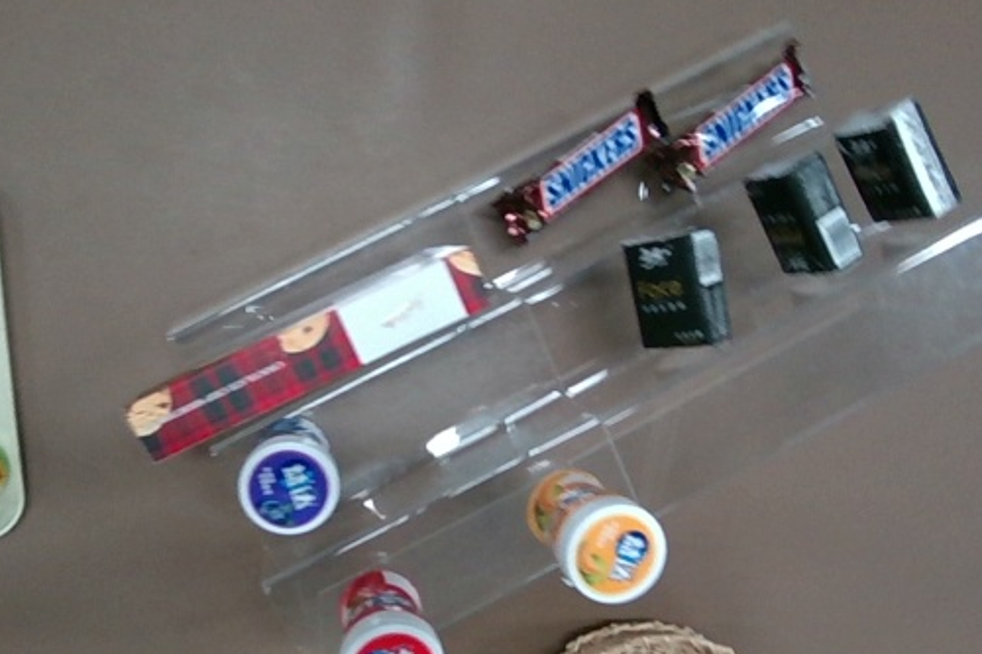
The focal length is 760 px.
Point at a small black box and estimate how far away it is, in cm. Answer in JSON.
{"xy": [674, 270], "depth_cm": 47.0}
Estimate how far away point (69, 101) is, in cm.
52.7
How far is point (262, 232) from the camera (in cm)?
56.0
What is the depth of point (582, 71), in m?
0.571
